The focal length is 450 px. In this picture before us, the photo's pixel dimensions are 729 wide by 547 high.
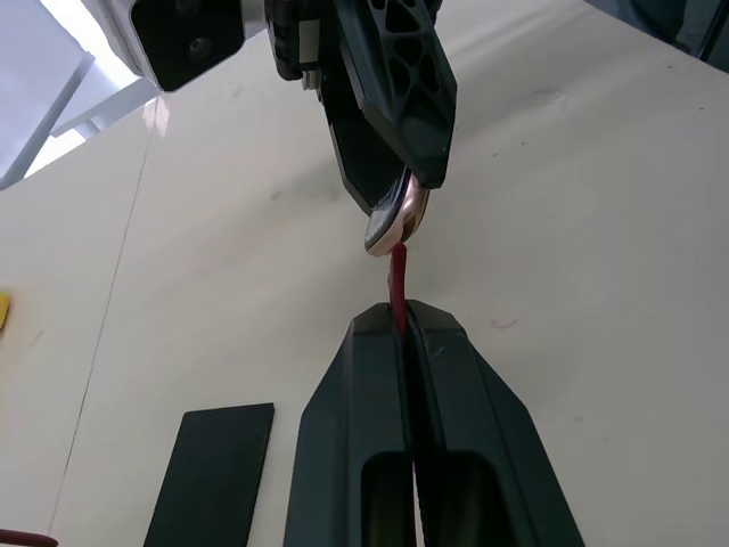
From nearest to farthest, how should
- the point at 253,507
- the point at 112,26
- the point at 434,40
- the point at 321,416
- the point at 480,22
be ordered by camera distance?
the point at 321,416
the point at 434,40
the point at 112,26
the point at 253,507
the point at 480,22

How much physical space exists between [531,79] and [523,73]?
11 mm

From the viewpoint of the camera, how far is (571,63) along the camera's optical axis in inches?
11.14

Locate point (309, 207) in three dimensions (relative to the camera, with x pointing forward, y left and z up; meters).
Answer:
(0.310, 0.038, 0.046)

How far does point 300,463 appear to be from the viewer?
0.200 feet

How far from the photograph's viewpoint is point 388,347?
0.073 meters

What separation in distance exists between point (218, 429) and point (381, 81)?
0.184 m

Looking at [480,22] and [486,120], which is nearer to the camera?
[486,120]

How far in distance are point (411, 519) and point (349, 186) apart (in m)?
0.130

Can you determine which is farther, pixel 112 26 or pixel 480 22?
pixel 480 22

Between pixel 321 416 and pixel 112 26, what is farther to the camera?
pixel 112 26

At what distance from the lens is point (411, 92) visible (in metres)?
0.112

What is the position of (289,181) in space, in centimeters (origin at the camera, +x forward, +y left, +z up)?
(34.4, 5.7, 7.1)

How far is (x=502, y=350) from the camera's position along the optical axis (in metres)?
0.183

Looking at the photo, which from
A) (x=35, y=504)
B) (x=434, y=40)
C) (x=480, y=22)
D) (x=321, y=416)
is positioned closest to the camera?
(x=321, y=416)

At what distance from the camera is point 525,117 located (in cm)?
26.8

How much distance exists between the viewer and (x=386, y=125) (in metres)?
0.111

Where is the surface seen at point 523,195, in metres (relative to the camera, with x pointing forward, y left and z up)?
(0.230, -0.081, 0.041)

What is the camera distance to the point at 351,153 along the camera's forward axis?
167mm

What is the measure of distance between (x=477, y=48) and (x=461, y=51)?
0.50 inches

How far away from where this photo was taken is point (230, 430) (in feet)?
0.718

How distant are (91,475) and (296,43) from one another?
0.246 m

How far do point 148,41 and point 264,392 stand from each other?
16.0 centimetres
